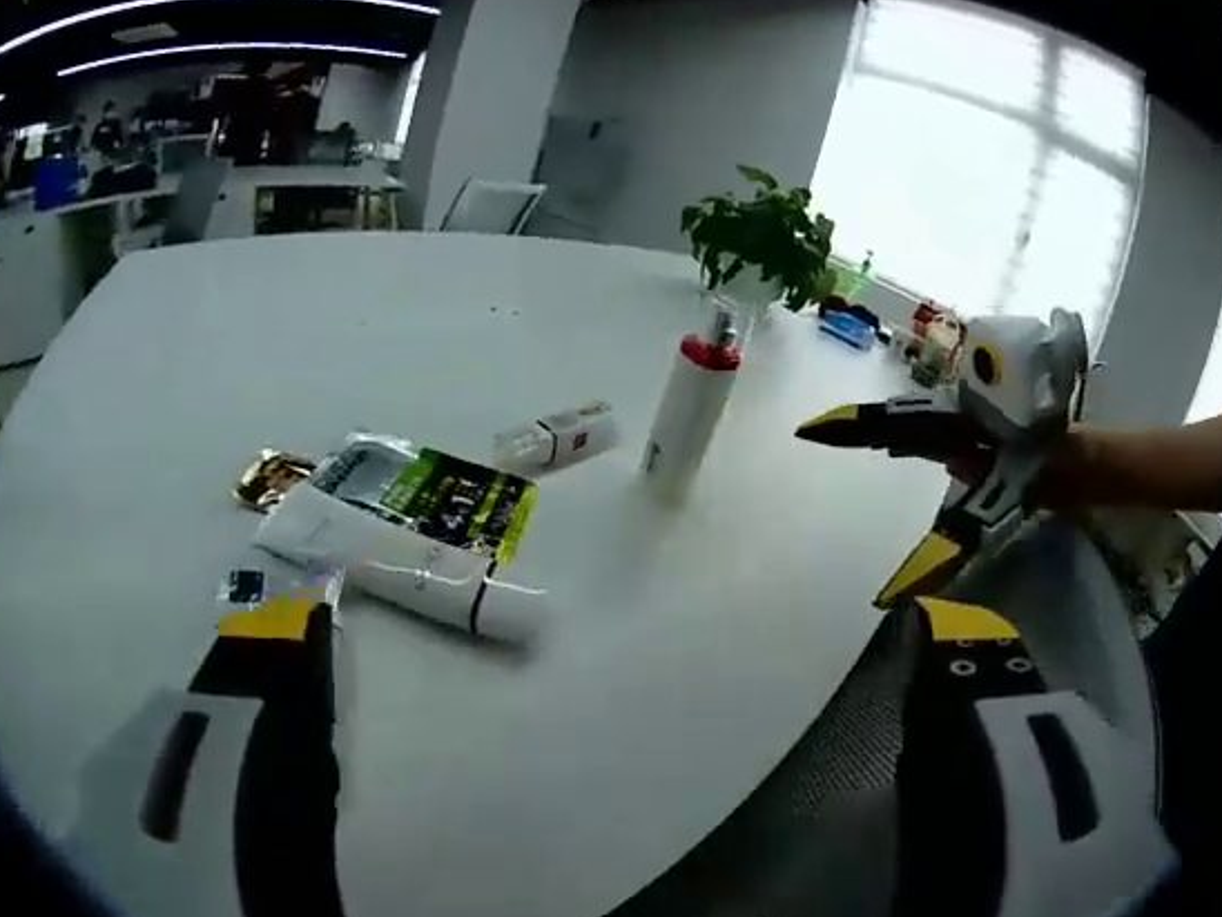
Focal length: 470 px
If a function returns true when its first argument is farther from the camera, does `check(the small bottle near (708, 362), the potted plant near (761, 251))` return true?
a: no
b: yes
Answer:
a
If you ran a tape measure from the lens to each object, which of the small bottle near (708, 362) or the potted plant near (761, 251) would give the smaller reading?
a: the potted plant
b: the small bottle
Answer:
b
